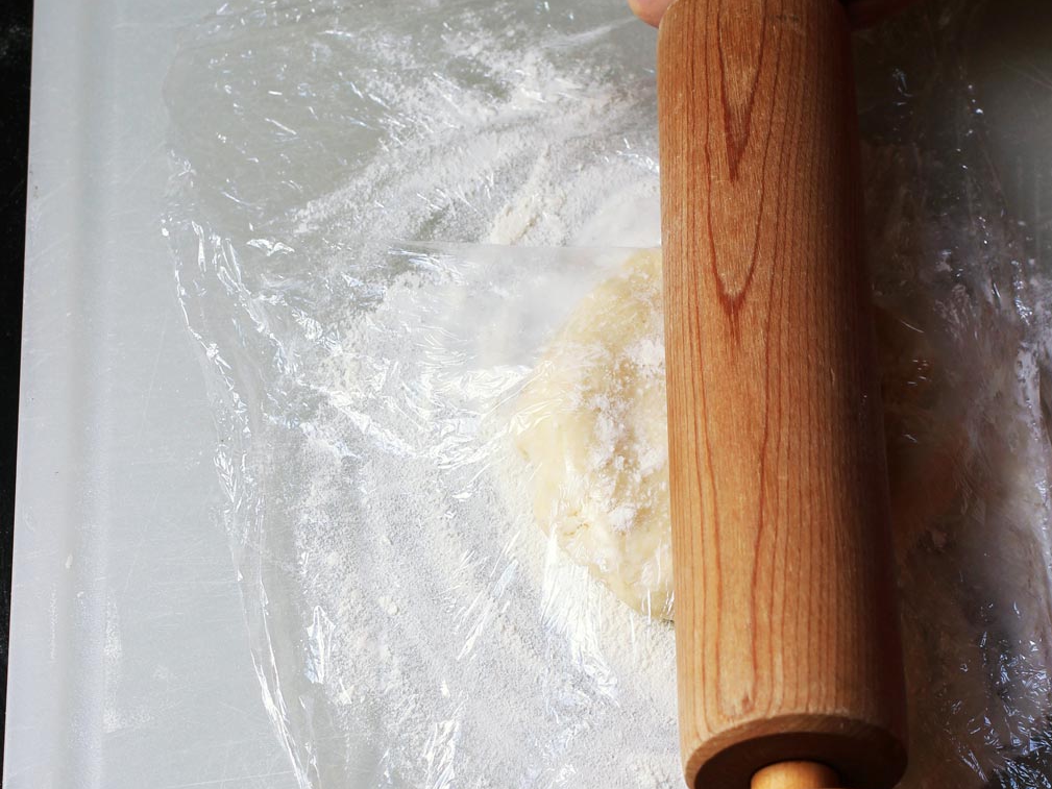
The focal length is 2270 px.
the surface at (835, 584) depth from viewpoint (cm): 63.5
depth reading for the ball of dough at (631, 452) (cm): 72.0
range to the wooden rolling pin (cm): 65.3
